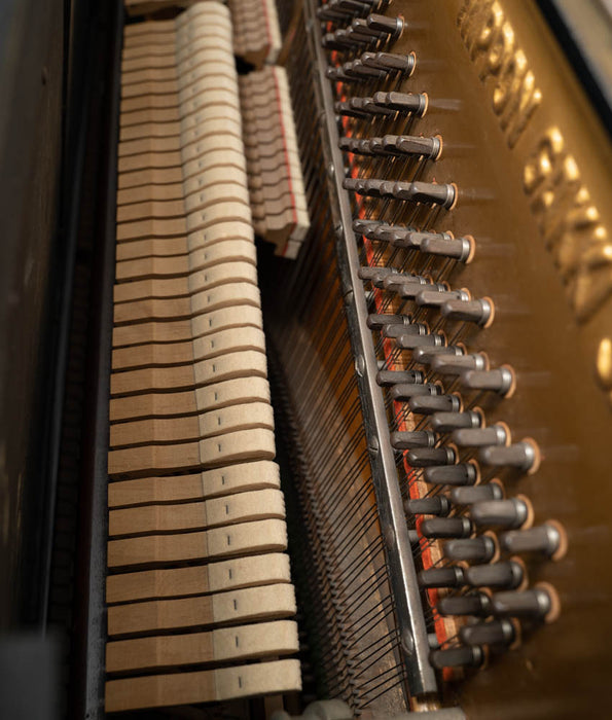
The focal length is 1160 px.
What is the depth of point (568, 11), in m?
0.49
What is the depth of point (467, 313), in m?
0.51
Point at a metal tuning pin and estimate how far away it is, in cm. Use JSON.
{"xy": [536, 540], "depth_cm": 46.0}
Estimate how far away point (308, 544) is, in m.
0.68
